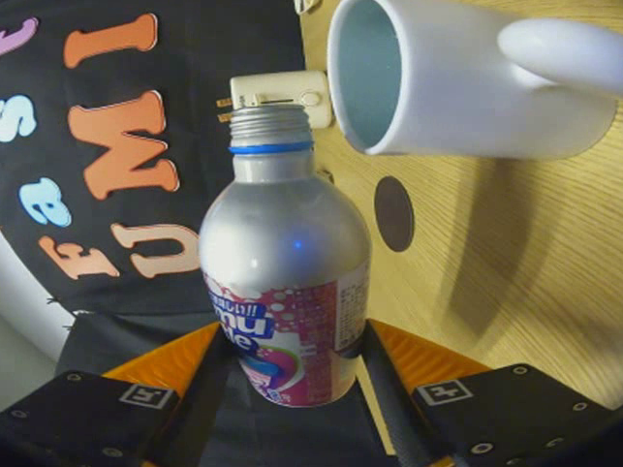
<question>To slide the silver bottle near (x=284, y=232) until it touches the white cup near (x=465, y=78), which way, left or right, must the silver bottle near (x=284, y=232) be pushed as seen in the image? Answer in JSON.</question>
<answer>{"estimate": "right"}</answer>
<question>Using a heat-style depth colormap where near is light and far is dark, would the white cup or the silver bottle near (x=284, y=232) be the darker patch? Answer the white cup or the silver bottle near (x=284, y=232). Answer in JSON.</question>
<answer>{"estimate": "the silver bottle"}</answer>
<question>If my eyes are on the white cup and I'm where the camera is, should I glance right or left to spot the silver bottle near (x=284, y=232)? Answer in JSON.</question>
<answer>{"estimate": "left"}</answer>
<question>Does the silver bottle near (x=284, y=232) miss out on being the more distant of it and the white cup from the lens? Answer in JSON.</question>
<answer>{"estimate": "no"}</answer>
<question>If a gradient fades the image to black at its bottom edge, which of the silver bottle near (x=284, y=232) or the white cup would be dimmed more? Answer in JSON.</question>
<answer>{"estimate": "the silver bottle"}</answer>
